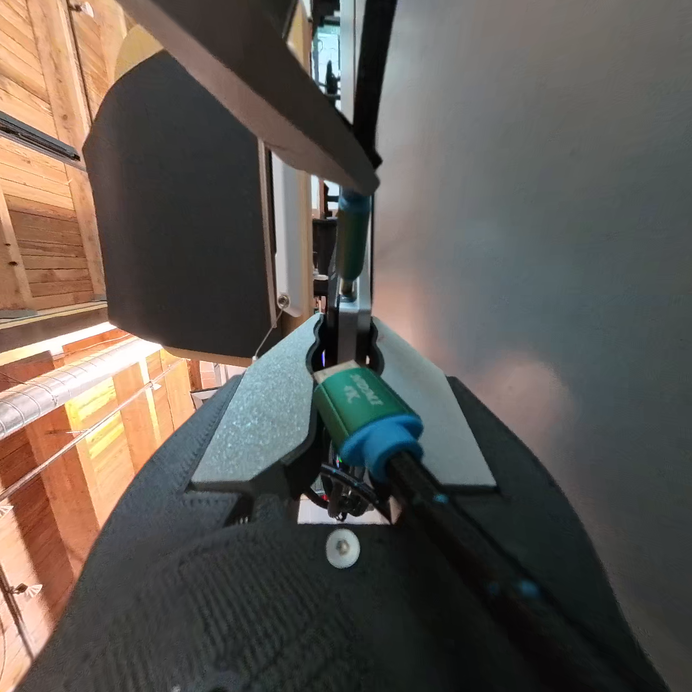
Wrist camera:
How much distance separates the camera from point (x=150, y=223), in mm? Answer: 336
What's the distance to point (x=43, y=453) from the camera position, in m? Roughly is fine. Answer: 2.75
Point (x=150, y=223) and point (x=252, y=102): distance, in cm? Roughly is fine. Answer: 36
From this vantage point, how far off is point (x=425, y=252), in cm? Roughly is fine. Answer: 17
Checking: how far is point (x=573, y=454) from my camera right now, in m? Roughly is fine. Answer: 0.08
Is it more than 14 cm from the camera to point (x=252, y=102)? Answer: No
